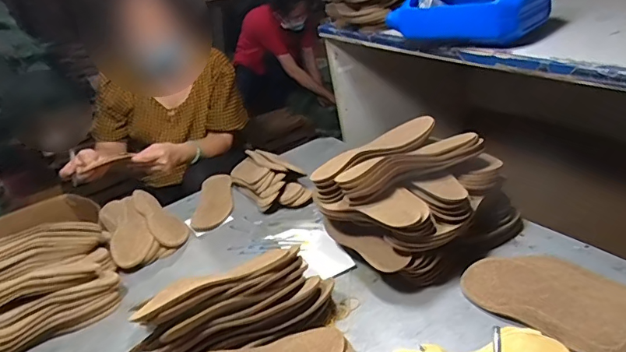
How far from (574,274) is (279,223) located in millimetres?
603

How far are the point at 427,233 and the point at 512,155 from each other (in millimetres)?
818

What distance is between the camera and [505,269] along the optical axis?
2.249ft

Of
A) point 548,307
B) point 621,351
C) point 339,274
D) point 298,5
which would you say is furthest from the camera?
point 298,5

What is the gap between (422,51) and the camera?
94.8cm

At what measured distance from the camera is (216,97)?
140.0 centimetres

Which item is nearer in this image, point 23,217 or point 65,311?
point 65,311

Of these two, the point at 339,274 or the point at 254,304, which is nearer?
the point at 254,304

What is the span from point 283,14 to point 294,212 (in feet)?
5.091

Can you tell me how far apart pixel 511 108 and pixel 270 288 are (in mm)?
1159

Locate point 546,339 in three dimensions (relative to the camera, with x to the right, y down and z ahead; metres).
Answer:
(0.313, 0.218, 0.593)

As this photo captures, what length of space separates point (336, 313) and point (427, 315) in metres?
0.143

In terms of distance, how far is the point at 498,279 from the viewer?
680 mm

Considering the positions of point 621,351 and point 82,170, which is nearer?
point 621,351

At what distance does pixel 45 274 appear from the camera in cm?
86.4

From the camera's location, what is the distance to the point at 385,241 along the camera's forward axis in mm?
751

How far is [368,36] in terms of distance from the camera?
1.116m

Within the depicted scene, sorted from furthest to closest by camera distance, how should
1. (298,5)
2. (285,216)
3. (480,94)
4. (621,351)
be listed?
(298,5), (480,94), (285,216), (621,351)

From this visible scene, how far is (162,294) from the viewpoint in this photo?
0.695m

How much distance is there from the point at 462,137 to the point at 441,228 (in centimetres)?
19.5

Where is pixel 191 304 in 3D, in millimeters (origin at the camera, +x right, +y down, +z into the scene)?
(-167, 180, 666)

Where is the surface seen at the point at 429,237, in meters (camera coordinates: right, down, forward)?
(0.187, 0.097, 0.723)

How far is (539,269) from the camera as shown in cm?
65.7
